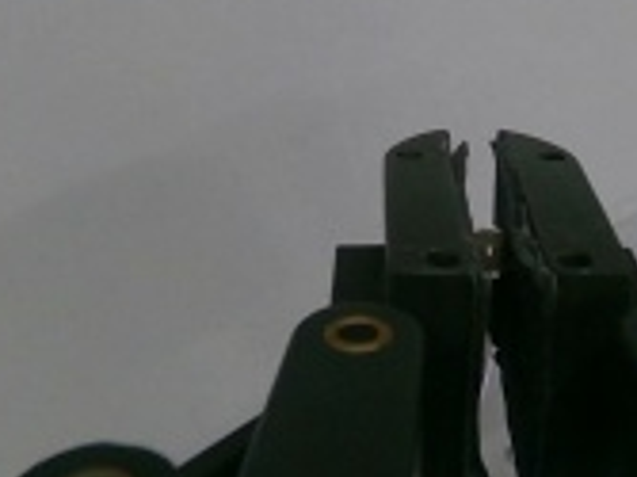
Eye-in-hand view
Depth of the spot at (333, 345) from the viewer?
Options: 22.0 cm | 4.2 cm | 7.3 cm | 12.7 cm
7.3 cm
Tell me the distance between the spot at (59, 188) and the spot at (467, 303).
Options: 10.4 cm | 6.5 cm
10.4 cm
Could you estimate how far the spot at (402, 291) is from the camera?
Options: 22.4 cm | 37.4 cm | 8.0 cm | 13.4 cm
8.0 cm
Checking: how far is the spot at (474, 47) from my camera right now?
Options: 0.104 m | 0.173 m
0.173 m
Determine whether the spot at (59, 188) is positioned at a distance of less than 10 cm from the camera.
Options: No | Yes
No
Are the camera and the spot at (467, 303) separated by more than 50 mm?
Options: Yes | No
Yes
